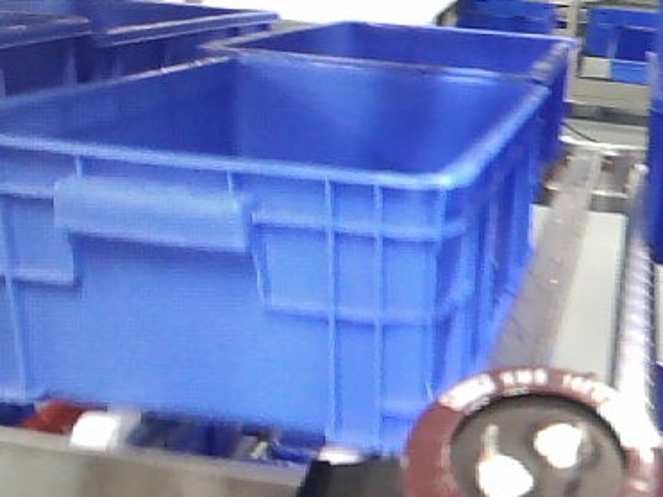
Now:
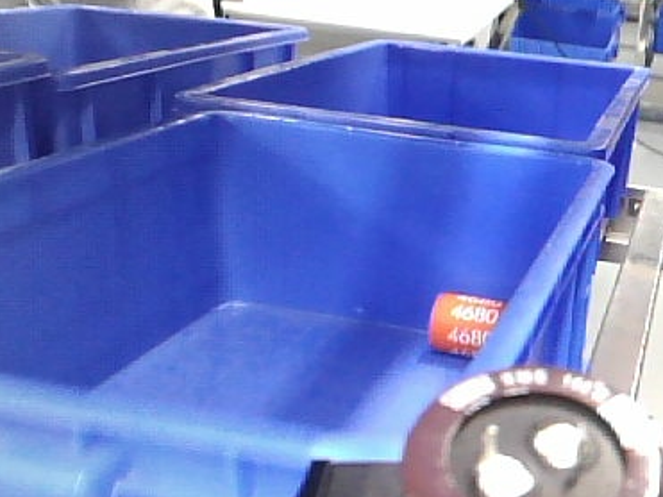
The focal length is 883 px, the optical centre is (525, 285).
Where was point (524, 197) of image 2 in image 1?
[480, 116]
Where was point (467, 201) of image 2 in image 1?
[436, 121]
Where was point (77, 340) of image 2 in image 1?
hidden
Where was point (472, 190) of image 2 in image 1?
[440, 112]
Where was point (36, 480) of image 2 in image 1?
[206, 210]
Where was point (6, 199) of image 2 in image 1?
[102, 100]
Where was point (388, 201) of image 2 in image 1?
[373, 124]
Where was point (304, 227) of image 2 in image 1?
[305, 149]
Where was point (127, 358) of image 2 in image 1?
hidden
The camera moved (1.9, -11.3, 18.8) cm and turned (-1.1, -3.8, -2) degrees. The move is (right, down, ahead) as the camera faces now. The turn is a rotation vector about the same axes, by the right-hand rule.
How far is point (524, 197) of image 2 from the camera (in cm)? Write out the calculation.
In image 1: (480, 116)
Lens distortion: small
Corrected for the turn = (480, 116) rotated by (1.1, 3.8, 2) degrees = (545, 98)
Disparity in y = 98 - 197 = -99 px
Pixels from centre = 98 - 285 = -187 px
Depth = (focal length * move down - pixels from centre * move ahead) / disparity = (883 * (-11.3) - (-187) * 18.8) / (-99) = (-9977.9 - (-3515.6)) / (-99) = -6462.3 / (-99) = 65.3 cm
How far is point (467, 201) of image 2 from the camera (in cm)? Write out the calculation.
In image 1: (436, 121)
Lens distortion: small
Corrected for the turn = (436, 121) rotated by (1.1, 3.8, 2) degrees = (501, 102)
Disparity in y = 102 - 201 = -99 px
Pixels from centre = 102 - 285 = -183 px
Depth = (focal length * move down - pixels from centre * move ahead) / disparity = (883 * (-11.3) - (-183) * 18.8) / (-99) = (-9977.9 - (-3440.4)) / (-99) = -6537.5 / (-99) = 66.0 cm
